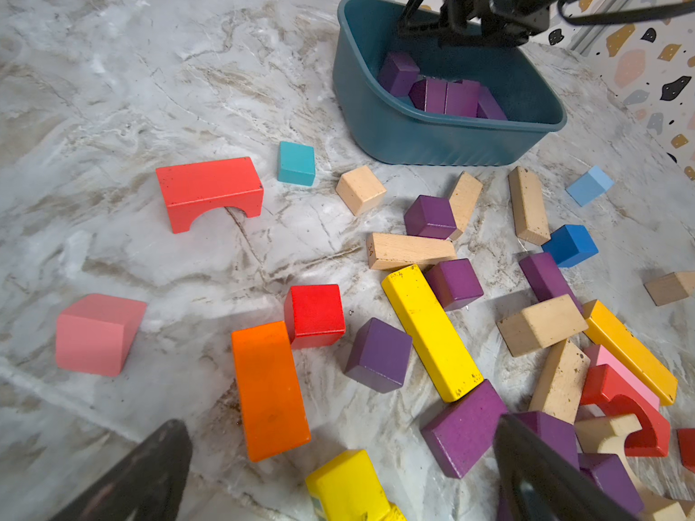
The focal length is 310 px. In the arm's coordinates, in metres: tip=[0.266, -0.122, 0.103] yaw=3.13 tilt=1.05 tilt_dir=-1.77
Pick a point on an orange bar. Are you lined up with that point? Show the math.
Orange bar: pixel (270, 391)
Spot straight below the gripper: (304, 438)
Gap right in the picture ≈ -0.018 m
Gap up in the picture ≈ 0.020 m
Picture right, in the arm's axes = (cos(yaw), sin(yaw)) = (cos(3.13), sin(3.13)) = (-1.000, 0.012)
Picture up, in the arm's axes = (-sin(yaw), cos(yaw)) = (-0.012, -1.000)
Move = gap right * picture right + gap up * picture up = -0.018 * (-1.000, 0.012) + 0.020 * (-0.012, -1.000) = (0.018, -0.020) m
New position = tip + move = (0.266, -0.122) + (0.018, -0.020) = (0.284, -0.142) m
Distance to move = sqrt(0.018^2 + (-0.020)^2) = 0.027 m
Lined up (within 0.02 m)? 0.027 >= 0.02, so no
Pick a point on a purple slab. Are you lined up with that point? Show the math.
Purple slab: pixel (462, 428)
Spot straight below the gripper: (304, 438)
Gap right in the picture ≈ 0.102 m
Gap up in the picture ≈ 0.007 m
Picture right, in the arm's axes = (cos(yaw), sin(yaw)) = (cos(3.13), sin(3.13)) = (-1.000, 0.012)
Picture up, in the arm's axes = (-sin(yaw), cos(yaw)) = (-0.012, -1.000)
Move = gap right * picture right + gap up * picture up = 0.102 * (-1.000, 0.012) + 0.007 * (-0.012, -1.000) = (-0.102, -0.006) m
New position = tip + move = (0.266, -0.122) + (-0.102, -0.006) = (0.164, -0.128) m
Distance to move = sqrt((-0.102)^2 + (-0.006)^2) = 0.102 m
Lined up (within 0.02 m)? 0.102 >= 0.02, so no
